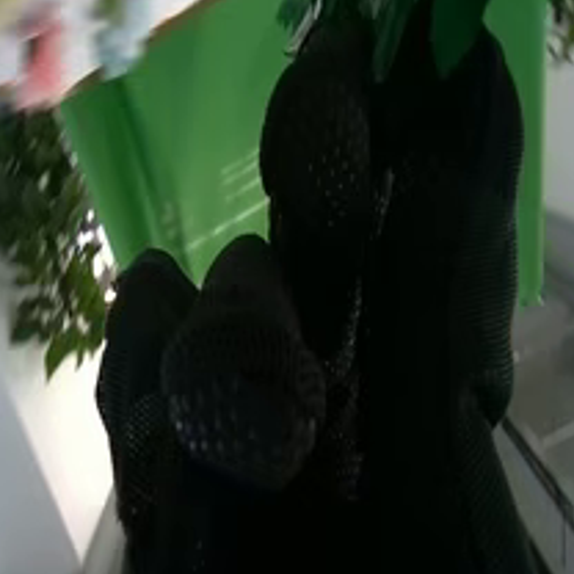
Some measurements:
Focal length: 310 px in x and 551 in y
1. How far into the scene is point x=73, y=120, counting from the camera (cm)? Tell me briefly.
Point x=73, y=120 lies at roughly 124.5 cm from the camera.
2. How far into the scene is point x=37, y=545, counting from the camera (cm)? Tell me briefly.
Point x=37, y=545 lies at roughly 254.5 cm from the camera.
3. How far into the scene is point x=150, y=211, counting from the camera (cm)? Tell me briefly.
Point x=150, y=211 lies at roughly 137.0 cm from the camera.
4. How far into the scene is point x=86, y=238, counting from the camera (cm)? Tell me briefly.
Point x=86, y=238 lies at roughly 273.6 cm from the camera.
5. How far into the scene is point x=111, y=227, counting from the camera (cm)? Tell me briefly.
Point x=111, y=227 lies at roughly 134.6 cm from the camera.
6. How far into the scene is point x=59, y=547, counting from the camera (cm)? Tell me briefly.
Point x=59, y=547 lies at roughly 258.1 cm from the camera.
